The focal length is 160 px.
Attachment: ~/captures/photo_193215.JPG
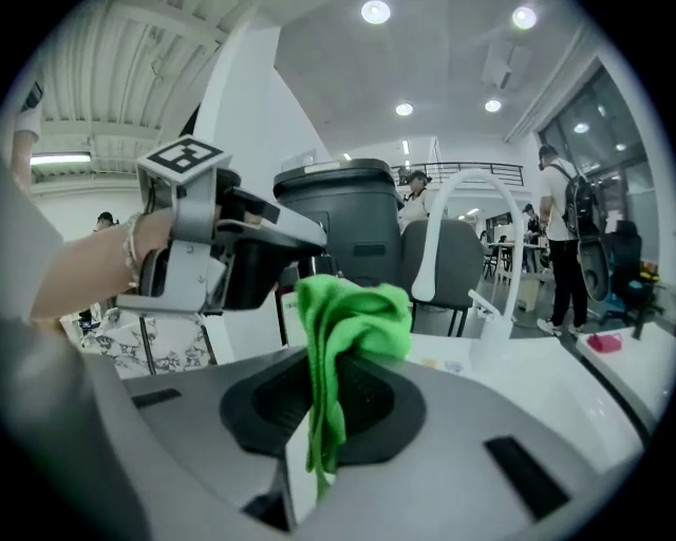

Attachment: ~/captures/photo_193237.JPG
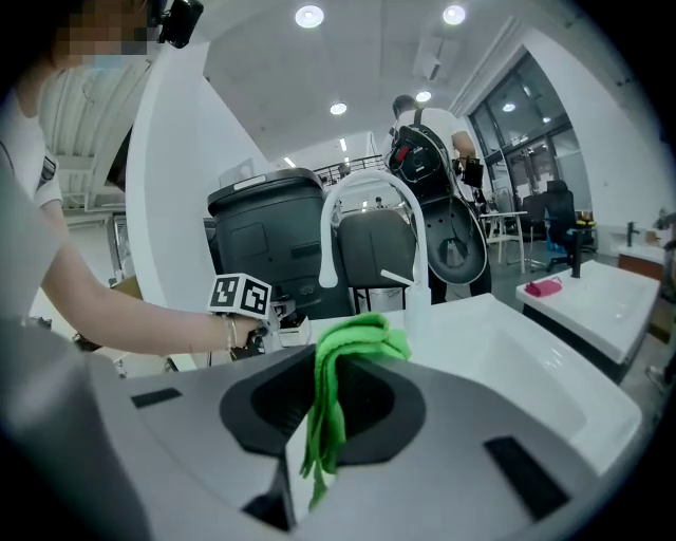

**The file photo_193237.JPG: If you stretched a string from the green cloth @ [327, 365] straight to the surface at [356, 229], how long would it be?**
About 73.4 cm.

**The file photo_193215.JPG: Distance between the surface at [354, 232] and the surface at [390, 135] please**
About 584.8 cm.

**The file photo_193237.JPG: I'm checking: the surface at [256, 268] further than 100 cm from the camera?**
No.

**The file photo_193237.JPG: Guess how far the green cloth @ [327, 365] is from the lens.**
About 8.9 cm.

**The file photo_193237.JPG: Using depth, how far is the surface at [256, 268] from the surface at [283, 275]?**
About 11.8 cm.

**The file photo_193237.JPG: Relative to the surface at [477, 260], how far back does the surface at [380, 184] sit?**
About 448.9 cm.

